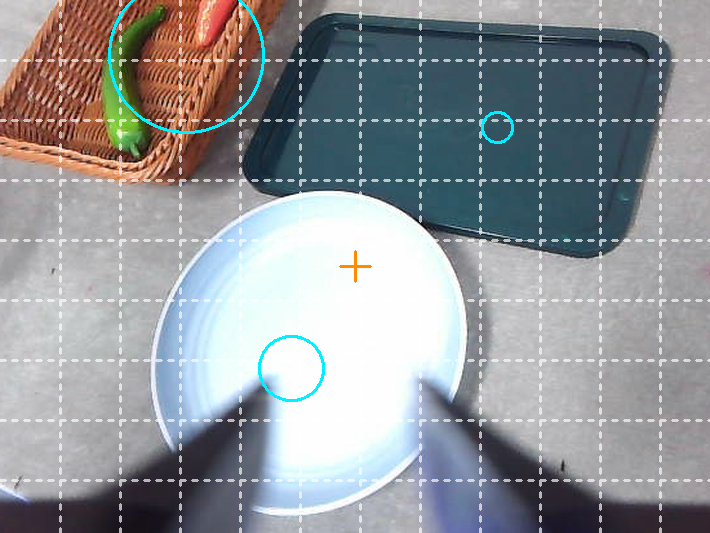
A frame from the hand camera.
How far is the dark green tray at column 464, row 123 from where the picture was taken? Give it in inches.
About 15.8 in
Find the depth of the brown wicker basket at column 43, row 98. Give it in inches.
About 18.9 in
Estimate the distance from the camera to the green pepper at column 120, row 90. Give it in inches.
About 17.9 in
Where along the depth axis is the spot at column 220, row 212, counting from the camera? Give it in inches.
About 17.1 in
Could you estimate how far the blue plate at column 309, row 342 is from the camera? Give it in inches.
About 14.6 in
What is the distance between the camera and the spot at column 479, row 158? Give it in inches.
About 15.2 in
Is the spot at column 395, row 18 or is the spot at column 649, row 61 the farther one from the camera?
The spot at column 395, row 18
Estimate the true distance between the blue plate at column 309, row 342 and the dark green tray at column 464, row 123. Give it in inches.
About 7.2 in
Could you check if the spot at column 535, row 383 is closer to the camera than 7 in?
No
